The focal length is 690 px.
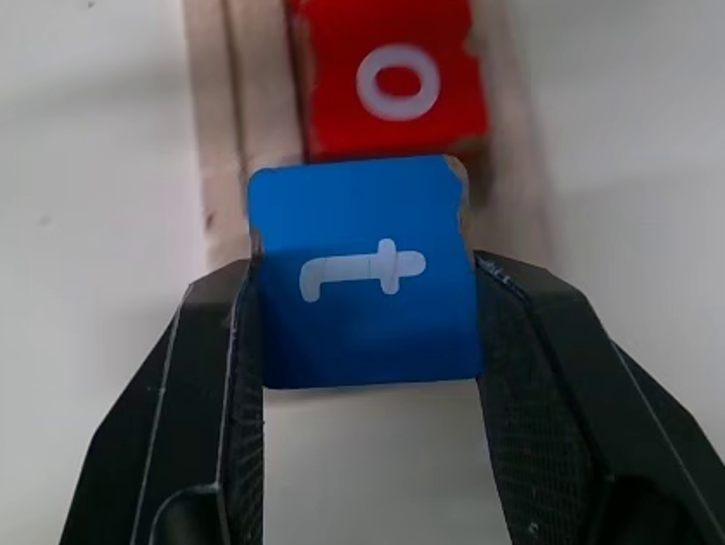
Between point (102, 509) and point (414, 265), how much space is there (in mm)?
53

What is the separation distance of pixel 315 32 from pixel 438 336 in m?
0.062

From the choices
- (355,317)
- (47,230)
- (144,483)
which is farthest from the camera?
(47,230)

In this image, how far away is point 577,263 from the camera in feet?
0.477

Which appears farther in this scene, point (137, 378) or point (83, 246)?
point (83, 246)

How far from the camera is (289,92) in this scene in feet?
0.455

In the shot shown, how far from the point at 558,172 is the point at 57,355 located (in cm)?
11.0

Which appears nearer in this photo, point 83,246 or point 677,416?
point 677,416

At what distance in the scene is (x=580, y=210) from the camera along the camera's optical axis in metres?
0.148

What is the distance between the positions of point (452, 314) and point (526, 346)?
21 mm

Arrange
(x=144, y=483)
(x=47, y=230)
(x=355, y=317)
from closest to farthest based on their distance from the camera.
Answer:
(x=144, y=483) → (x=355, y=317) → (x=47, y=230)

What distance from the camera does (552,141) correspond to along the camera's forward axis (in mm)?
149

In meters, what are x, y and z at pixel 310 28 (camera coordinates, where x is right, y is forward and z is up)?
(-0.010, 0.123, 0.045)

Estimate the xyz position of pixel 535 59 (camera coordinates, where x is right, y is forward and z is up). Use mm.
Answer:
(38, 151, 47)

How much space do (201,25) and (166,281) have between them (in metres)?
0.055

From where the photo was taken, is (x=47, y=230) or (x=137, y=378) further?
(x=47, y=230)

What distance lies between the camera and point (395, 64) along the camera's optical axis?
0.122m

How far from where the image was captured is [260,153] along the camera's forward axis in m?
0.138

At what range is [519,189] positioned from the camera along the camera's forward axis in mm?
145

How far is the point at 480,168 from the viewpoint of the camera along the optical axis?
14.2 cm

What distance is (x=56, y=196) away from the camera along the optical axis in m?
0.136

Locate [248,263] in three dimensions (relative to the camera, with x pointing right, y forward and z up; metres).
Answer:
(-0.016, 0.096, 0.001)

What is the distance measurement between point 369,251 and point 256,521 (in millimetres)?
39
